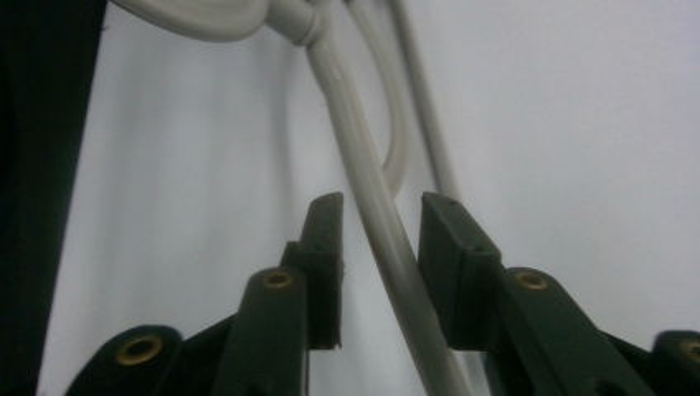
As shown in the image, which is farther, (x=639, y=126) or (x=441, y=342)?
(x=639, y=126)

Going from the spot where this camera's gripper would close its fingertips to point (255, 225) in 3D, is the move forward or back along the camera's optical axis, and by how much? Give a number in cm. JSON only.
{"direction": "forward", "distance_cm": 6.5}

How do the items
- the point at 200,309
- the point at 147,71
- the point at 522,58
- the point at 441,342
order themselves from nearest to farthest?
the point at 441,342, the point at 200,309, the point at 147,71, the point at 522,58

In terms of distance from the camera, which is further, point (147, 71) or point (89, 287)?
point (147, 71)

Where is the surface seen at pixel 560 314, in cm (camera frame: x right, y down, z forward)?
(3.5, 1.9, 5.9)

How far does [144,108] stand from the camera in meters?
0.20

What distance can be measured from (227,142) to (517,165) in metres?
0.16

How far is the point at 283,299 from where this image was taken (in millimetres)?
63

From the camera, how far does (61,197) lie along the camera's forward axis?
176 millimetres

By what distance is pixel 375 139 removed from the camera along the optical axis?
0.20m

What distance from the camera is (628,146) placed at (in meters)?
0.21

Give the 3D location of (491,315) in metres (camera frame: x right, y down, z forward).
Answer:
(0.028, 0.023, 0.070)

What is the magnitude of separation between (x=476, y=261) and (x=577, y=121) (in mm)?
192

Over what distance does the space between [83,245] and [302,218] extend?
103 millimetres

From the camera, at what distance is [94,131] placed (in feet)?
0.63

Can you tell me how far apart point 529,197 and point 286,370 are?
0.18m

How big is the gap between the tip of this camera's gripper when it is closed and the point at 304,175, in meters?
0.09

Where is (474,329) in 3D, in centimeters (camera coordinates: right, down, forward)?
(2.6, 2.7, 7.4)

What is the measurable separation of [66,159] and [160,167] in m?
0.05

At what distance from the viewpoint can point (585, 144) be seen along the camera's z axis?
0.21m

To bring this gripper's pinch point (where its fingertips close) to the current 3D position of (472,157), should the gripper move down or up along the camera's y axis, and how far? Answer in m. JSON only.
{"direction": "up", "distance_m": 0.029}

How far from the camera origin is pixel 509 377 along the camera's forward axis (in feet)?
0.20

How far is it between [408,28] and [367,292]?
6.72 inches

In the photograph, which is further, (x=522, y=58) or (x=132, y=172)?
(x=522, y=58)

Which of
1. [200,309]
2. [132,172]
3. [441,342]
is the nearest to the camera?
[441,342]

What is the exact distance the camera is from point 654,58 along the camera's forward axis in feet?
0.78

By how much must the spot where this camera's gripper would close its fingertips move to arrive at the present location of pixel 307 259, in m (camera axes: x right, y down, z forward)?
(-0.017, 0.006, -0.038)
